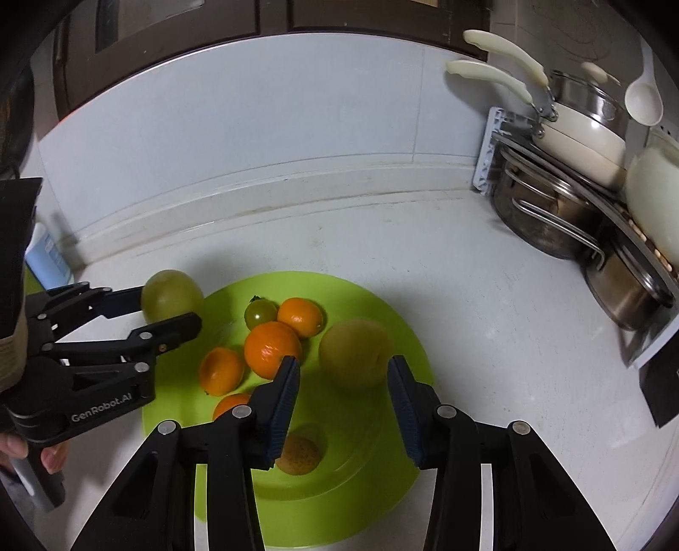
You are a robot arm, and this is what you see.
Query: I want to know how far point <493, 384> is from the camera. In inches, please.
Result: It's roughly 7.2 in from the lens.
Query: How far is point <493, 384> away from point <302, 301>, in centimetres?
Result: Somewhere around 17.2 cm.
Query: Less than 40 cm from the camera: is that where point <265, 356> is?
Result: Yes.
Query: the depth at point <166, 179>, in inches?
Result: Roughly 10.9 in from the viewpoint.
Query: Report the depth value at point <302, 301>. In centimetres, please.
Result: 19.8 cm or so.
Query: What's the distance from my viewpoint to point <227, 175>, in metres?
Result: I'd say 0.307 m.
